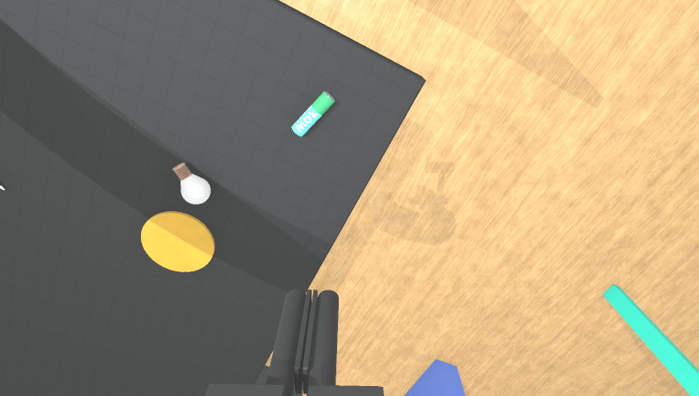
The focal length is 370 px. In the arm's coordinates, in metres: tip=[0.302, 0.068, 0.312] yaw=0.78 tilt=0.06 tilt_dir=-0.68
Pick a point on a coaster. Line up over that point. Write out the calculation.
Coaster: pixel (177, 241)
Where the gripper would land: (335, 101)
Error right in the picture ≈ -0.187 m
Error up in the picture ≈ -0.171 m
Picture right, in the arm's axes = (cos(yaw), sin(yaw)) = (cos(0.78), sin(0.78)) = (0.711, 0.703)
Picture up, in the arm's axes = (-sin(yaw), cos(yaw)) = (-0.703, 0.711)
Move = error right × picture right + error up × picture up = -0.187 × (0.711, 0.703) + (-0.171) × (-0.703, 0.711) = (-0.013, -0.253) m
Goal = tip + move = (0.302, 0.068) + (-0.013, -0.253) = (0.289, -0.185) m
Length of the move = √((-0.013)² + (-0.253)²) = 0.253 m
Lined up before the move (within 0.02 m)? 0.253 ≥ 0.02, so no
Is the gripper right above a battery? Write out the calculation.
Battery: pixel (313, 114)
Where the gripper would land: (335, 101)
Error right in the picture ≈ -0.021 m
Error up in the picture ≈ -0.010 m
Picture right, in the arm's axes = (cos(yaw), sin(yaw)) = (cos(0.78), sin(0.78)) = (0.711, 0.703)
Picture up, in the arm's axes = (-sin(yaw), cos(yaw)) = (-0.703, 0.711)
Move = error right × picture right + error up × picture up = -0.021 × (0.711, 0.703) + (-0.010) × (-0.703, 0.711) = (-0.008, -0.022) m
Goal = tip + move = (0.302, 0.068) + (-0.008, -0.022) = (0.294, 0.046) m
Length of the move = √((-0.008)² + (-0.022)²) = 0.023 m
Lined up (within 0.02 m)? 0.023 ≥ 0.02, so no
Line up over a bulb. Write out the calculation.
Bulb: pixel (192, 186)
Where the gripper would land: (335, 101)
Error right in the picture ≈ -0.147 m
Error up in the picture ≈ -0.086 m
Picture right, in the arm's axes = (cos(yaw), sin(yaw)) = (cos(0.78), sin(0.78)) = (0.711, 0.703)
Picture up, in the arm's axes = (-sin(yaw), cos(yaw)) = (-0.703, 0.711)
Move = error right × picture right + error up × picture up = -0.147 × (0.711, 0.703) + (-0.086) × (-0.703, 0.711) = (-0.044, -0.164) m
Goal = tip + move = (0.302, 0.068) + (-0.044, -0.164) = (0.258, -0.096) m
Length of the move = √((-0.044)² + (-0.164)²) = 0.170 m
Lined up before the move (within 0.02 m)? 0.170 ≥ 0.02, so no
